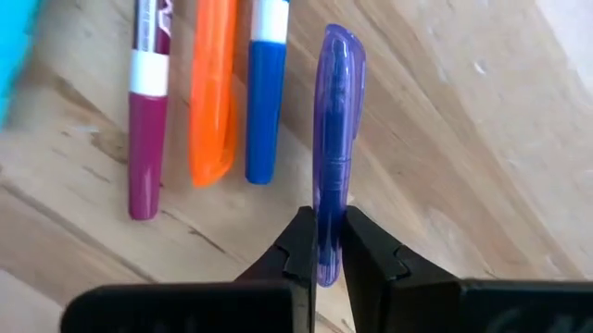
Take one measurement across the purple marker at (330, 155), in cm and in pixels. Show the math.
True size ≈ 1.2 cm
Edge pixels: (312, 154), (351, 157)
Apparent size = √((351 − 312)² + (157 − 154)²) = 39 px
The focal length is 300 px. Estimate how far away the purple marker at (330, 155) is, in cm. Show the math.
Depth = focal length × true size / apparent size = 300 × 1.2 / 39 = 9.2 cm
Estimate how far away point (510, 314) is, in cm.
3.7
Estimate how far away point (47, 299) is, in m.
0.14
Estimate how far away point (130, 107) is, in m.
0.10
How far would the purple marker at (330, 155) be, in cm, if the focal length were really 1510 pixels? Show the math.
Depth = focal length × true size / apparent size = 1510 × 1.2 / 39 = 46.5 cm
